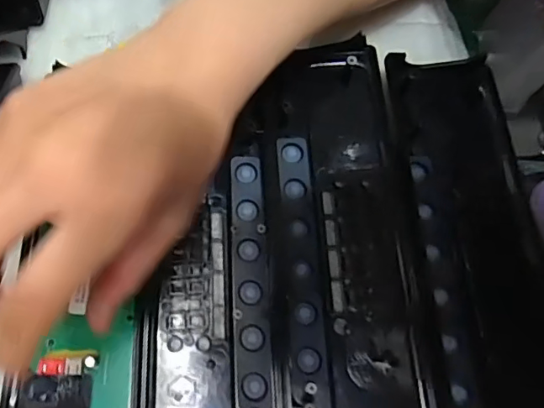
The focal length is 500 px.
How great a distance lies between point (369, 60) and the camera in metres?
0.313

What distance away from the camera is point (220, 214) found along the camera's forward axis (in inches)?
11.25

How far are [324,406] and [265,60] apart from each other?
16.6 centimetres

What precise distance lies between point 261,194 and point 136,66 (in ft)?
0.403

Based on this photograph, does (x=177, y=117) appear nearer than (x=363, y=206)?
Yes

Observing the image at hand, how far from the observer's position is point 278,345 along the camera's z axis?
0.267 meters

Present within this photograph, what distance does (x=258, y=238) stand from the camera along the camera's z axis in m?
0.280

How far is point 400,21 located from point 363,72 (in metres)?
0.050

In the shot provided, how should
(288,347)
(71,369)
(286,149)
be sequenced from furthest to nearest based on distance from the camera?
(286,149)
(288,347)
(71,369)

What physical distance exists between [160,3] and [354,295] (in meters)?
0.221

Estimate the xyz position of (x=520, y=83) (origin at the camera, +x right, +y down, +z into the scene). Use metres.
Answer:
(0.491, -0.253, 1.091)

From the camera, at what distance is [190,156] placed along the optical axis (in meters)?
0.179

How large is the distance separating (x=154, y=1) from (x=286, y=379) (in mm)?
246

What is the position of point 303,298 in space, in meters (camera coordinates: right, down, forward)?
(0.013, 0.047, 0.275)

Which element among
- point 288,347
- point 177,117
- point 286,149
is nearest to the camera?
point 177,117

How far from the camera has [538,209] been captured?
447 mm

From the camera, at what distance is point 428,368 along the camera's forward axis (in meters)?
0.271

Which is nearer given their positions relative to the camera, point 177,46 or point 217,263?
point 177,46

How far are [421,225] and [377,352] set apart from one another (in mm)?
69

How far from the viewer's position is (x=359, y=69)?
31.4cm

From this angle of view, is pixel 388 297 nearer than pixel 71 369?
No

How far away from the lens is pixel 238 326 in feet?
0.877

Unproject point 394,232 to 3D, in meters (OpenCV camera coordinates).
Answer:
(0.062, 0.013, 0.287)
